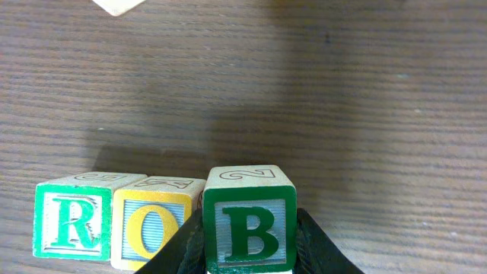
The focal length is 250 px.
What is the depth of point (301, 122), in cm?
11.5
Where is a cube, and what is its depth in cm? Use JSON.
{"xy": [156, 202], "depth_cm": 8.7}
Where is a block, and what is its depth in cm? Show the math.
Location: (249, 194)
Endpoints: (203, 219), (296, 219)
Size in pixels = 296 - 203 = 93 px
True size: about 2.9 cm
Distance from the camera = focal length * true size / size in pixels = 250 * 2.9 / 93 = 7.8 cm
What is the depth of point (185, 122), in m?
0.118
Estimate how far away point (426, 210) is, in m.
0.112
